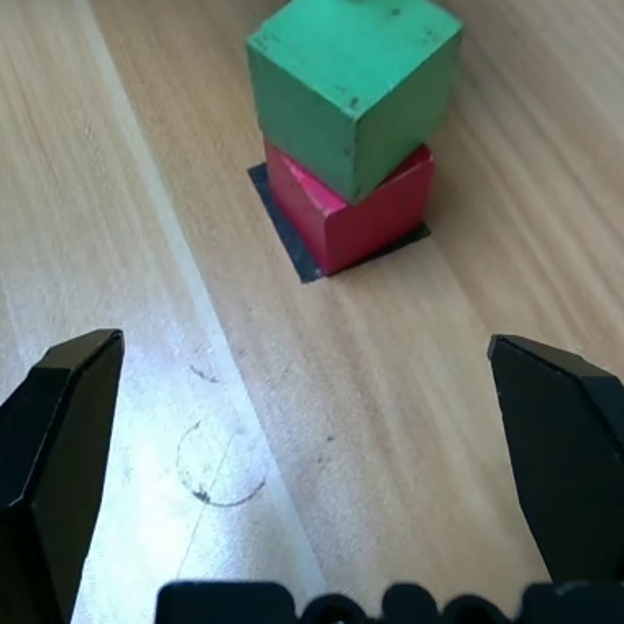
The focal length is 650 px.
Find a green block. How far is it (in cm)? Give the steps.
Position in the image: (353, 61)
Endpoints: (279, 147), (425, 0)
Span in the image = √((425 − 279)² + (147 − 0)²) = 207 px
True span ≈ 5.6 cm
Distance = focal length × true span / span in the image = 650 × 5.6 / 207 = 17.6 cm
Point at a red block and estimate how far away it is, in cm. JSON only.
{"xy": [339, 232], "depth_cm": 20.3}
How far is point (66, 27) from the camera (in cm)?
29.1
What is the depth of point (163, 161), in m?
0.255
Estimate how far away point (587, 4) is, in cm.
26.4
